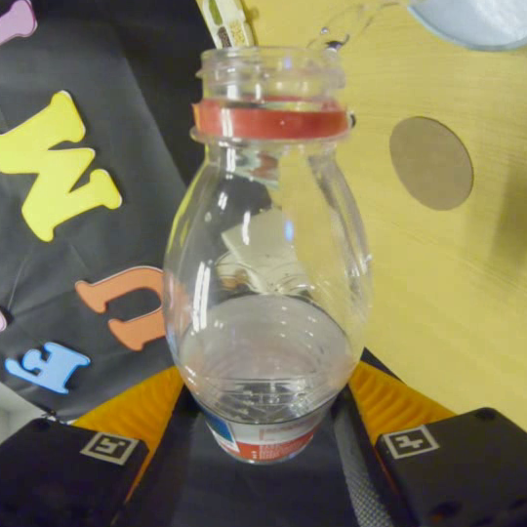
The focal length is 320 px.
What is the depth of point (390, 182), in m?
0.306
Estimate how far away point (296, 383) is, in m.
0.083
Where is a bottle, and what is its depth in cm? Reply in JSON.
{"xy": [265, 259], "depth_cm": 7.2}
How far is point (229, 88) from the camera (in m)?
0.062
